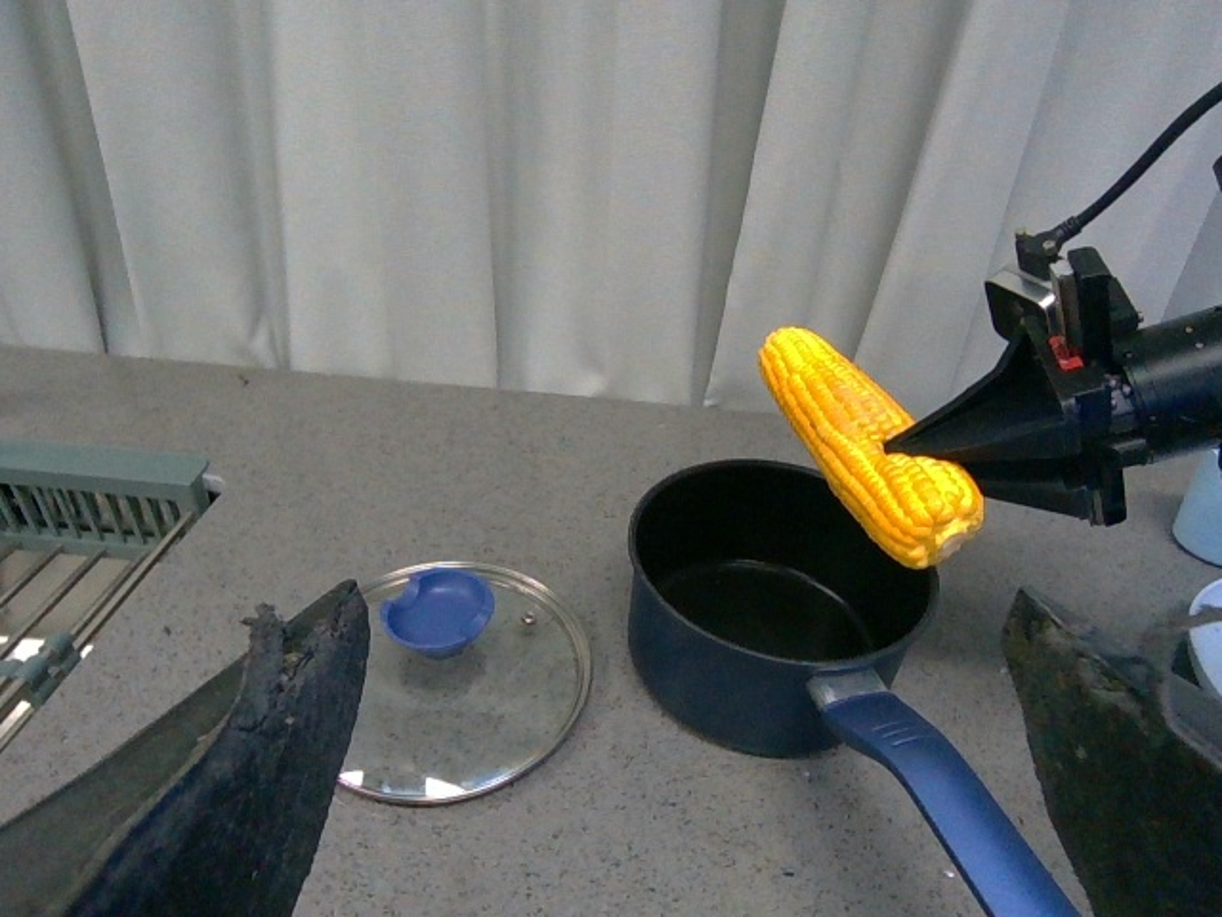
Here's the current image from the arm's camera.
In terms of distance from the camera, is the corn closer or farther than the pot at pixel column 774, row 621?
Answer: closer
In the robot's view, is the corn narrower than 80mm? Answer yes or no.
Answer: yes
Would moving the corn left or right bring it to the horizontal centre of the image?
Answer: left
